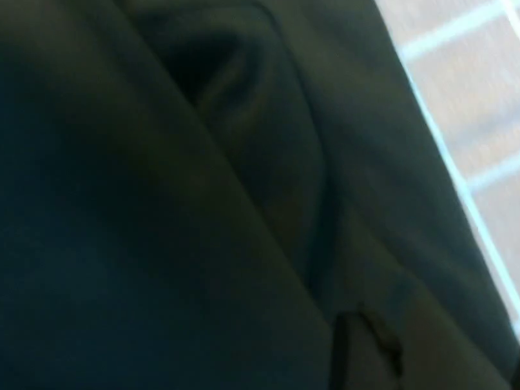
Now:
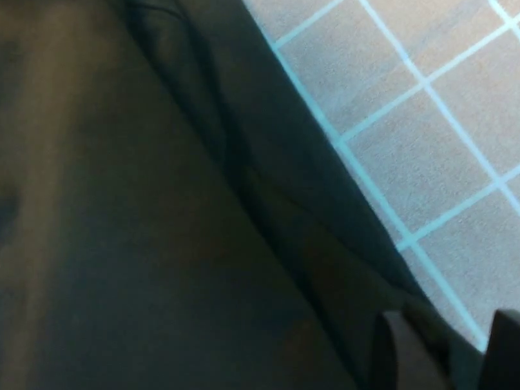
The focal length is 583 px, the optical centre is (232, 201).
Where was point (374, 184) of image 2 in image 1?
[492, 244]
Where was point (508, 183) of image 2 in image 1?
out of view
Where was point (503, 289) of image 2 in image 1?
out of view
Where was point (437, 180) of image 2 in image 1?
out of view
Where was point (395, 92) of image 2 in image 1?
out of view
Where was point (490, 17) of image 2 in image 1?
out of view
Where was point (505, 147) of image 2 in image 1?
out of view
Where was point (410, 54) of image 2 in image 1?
out of view
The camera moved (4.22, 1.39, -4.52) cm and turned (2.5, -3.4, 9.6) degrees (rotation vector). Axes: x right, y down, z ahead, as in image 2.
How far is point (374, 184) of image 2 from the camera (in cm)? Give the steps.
Match in image 1: (492, 244)
Lens distortion: small
With the camera's turn undone = (492, 244) rotated by (-2.5, 3.4, -9.6) degrees = (541, 223)
Parallax in x = 541 - 374 = 167 px
Pixels from centre = 541 - 232 = 309 px
Depth = (focal length * move right - pixels from centre * move ahead) / parallax = (583 * 4.22 - 309 * (-4.52)) / 167 = (2460.26 - (-1396.68)) / 167 = 3856.94 / 167 = 23.1 cm
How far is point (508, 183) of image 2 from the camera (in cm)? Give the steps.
Match in image 1: out of view, so can't triangulate
Depth: about 22.5 cm
